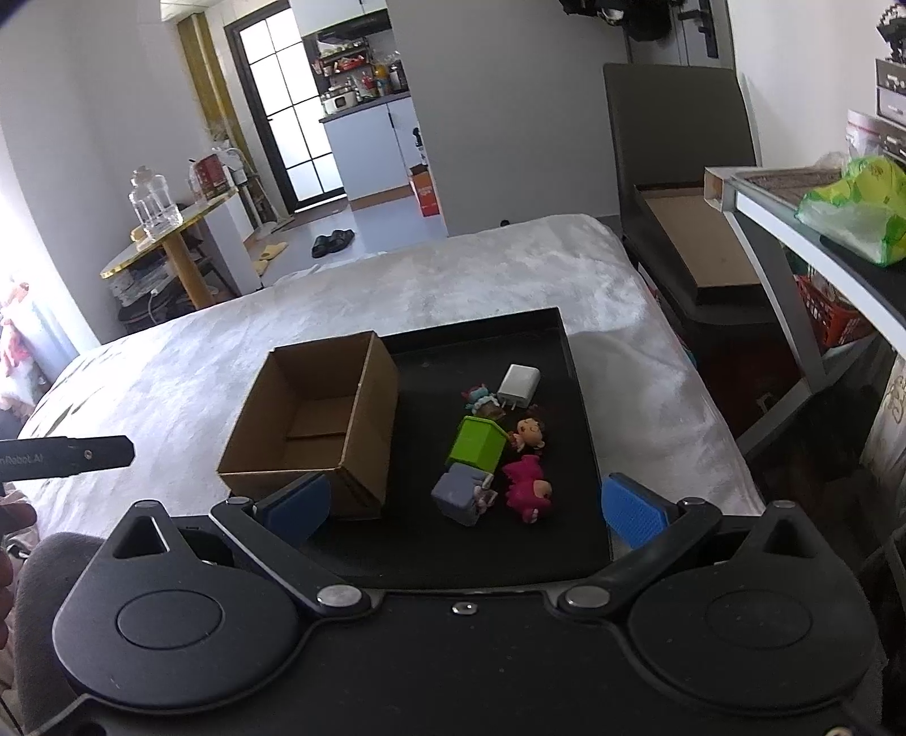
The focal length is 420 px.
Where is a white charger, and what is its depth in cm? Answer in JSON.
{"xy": [518, 385], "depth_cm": 45.4}
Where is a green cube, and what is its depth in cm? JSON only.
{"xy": [477, 445], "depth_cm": 38.0}
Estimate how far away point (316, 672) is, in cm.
4.0
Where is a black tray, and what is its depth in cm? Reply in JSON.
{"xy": [584, 453], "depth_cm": 39.2}
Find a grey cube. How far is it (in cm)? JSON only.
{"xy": [457, 491], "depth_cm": 35.2}
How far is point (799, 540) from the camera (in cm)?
6.2
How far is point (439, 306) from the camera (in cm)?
67.3
